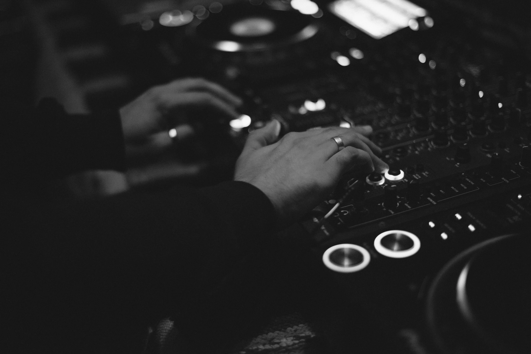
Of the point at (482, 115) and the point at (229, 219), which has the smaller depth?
point at (229, 219)
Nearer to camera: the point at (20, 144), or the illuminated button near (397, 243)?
illuminated button near (397, 243)
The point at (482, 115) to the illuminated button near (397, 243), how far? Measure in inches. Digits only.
7.0
